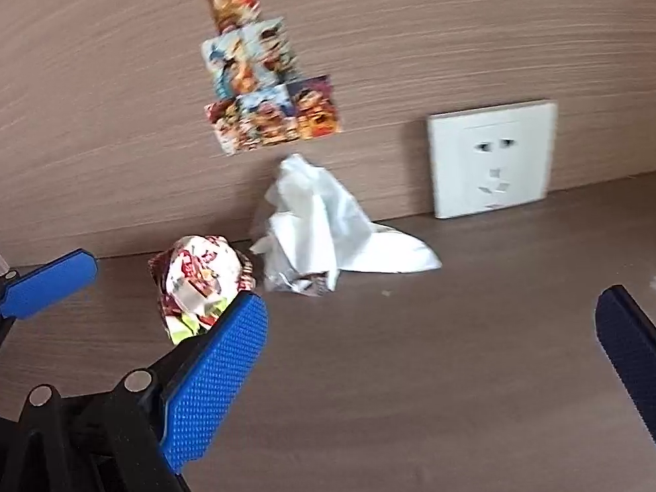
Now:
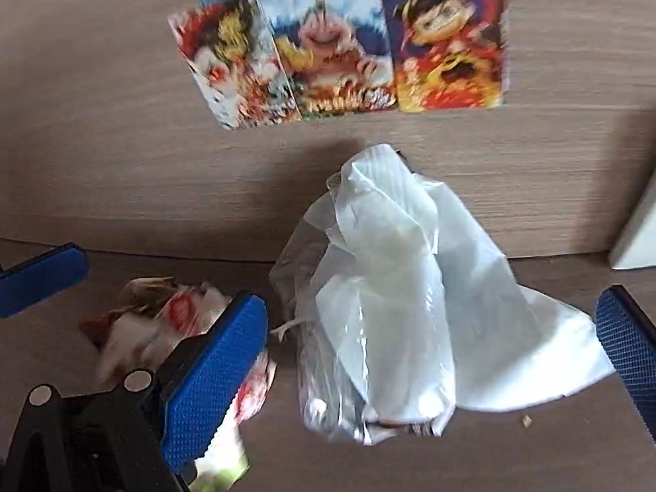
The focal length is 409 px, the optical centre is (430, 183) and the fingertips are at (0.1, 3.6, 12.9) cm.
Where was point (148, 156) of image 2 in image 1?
[187, 175]
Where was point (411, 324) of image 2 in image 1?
[312, 228]
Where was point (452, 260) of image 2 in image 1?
[329, 200]
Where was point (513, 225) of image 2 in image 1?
[373, 195]
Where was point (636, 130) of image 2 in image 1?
[411, 132]
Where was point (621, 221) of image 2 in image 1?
[430, 187]
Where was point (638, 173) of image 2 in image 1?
[425, 155]
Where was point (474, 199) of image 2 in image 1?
[347, 180]
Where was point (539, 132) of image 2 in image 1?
[364, 140]
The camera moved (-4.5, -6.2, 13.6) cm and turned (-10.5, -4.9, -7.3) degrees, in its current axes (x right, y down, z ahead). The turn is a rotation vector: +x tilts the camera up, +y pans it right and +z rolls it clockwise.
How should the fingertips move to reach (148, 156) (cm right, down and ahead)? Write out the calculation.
Same point in image 1: (187, 175)
Lens distortion: too large to triangulate
Depth ~ 11.6 cm
Right of the camera ~ -9.7 cm
Down from the camera ~ -0.9 cm
Offset = (right, down, depth) - fingertips = (-9.7, -0.9, 11.6) - (0.1, 3.6, 12.9) = (-9.8, -4.5, -1.3) cm
If I closed now, would that point be between the fingertips? no
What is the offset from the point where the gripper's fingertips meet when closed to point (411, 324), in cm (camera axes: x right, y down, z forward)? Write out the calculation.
Same point in image 1: (312, 228)
Lens distortion: small
Without the rotation = (312, 228) rotated by (10.5, 4.9, 7.3) degrees = (349, 140)
Disparity in y = 140 - 324 = -184 px
Pixels from centre = 140 - 183 = -43 px
Depth = (focal length * move down - pixels from centre * move ahead) / disparity = (409 * (-6.2) - (-43) * 13.6) / (-184) = (-2535.8 - (-584.8)) / (-184) = -1951 / (-184) = 10.6 cm
Right of the camera = (x - centre x) * depth / focal length = (411 - 430) * 10.6 / 409 = -0.5 cm
Down from the camera = (y - centre y) * depth / focal length = (324 - 183) * 10.6 / 409 = 3.7 cm
Offset = (right, down, depth) - fingertips = (-0.5, 3.7, 10.6) - (0.1, 3.6, 12.9) = (-0.6, 0.1, -2.3) cm
If I closed now, would that point be between the fingertips? yes
